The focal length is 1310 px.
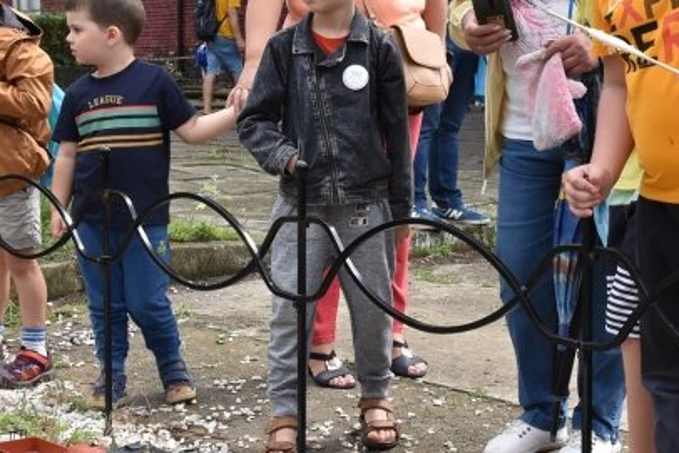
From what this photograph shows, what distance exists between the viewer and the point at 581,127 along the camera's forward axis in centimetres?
352

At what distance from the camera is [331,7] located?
3966 millimetres

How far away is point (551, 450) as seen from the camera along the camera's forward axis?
158 inches

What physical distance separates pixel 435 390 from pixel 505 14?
187cm

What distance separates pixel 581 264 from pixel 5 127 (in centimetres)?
290

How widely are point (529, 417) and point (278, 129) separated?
117cm

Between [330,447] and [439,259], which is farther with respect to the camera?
[439,259]

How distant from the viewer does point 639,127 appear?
2788mm

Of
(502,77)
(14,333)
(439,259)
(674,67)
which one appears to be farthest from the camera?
(439,259)

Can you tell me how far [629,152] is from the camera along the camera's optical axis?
3.02 metres

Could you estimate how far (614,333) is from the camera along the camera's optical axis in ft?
10.7

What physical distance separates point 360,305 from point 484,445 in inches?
23.4

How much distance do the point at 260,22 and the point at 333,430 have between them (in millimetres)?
1394

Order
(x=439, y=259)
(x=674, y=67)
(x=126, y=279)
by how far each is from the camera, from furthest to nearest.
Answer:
(x=439, y=259)
(x=126, y=279)
(x=674, y=67)

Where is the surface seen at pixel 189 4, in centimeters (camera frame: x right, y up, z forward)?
(-283, 422, 2487)

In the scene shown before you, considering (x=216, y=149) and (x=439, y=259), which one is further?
(x=216, y=149)

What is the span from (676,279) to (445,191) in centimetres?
532

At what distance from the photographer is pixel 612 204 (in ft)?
11.2

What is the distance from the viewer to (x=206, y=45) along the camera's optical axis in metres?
16.9

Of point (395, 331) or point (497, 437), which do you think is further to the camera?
point (395, 331)

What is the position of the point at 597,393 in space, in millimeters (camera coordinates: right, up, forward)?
(749, -485, 3769)

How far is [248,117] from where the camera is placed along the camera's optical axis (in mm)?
4066

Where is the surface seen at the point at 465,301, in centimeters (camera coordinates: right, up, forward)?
(61, -36, 632)
